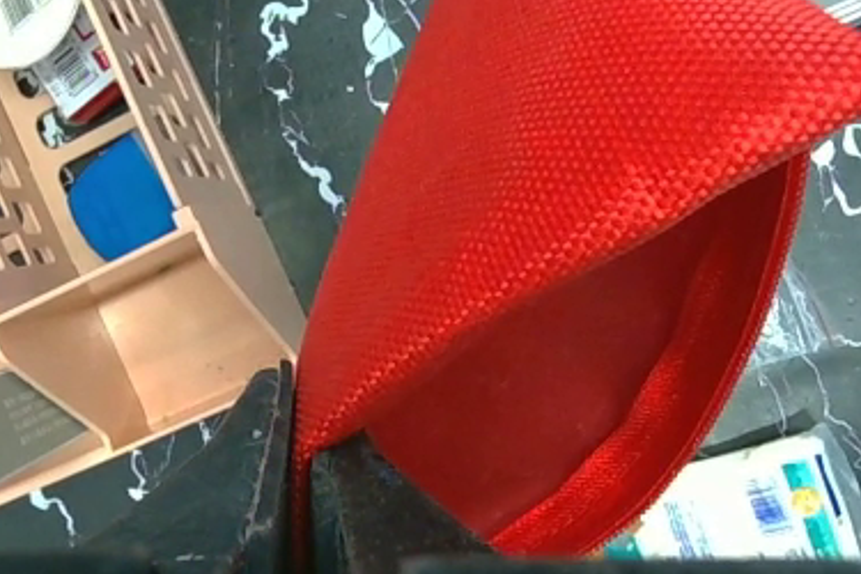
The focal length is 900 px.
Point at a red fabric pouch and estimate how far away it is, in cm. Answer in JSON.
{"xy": [549, 281], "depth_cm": 9.0}
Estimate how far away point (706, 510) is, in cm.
34.3
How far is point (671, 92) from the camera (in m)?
0.09
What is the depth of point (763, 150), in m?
0.08
